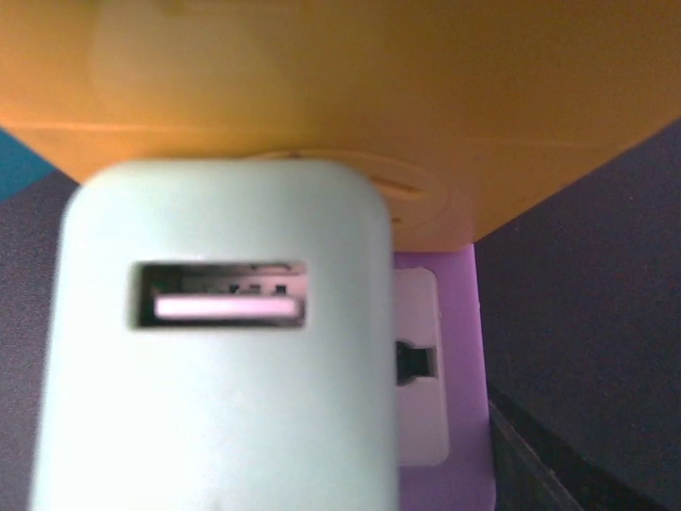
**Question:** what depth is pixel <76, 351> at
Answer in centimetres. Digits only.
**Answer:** 4.2

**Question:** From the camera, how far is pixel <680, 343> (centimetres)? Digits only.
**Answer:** 10.2

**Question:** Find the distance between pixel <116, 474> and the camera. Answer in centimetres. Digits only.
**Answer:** 3.9

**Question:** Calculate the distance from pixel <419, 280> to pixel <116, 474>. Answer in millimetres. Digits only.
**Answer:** 57

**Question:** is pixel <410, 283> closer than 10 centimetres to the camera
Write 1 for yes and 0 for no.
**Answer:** 1

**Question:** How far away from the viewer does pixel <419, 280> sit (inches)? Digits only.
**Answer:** 3.1

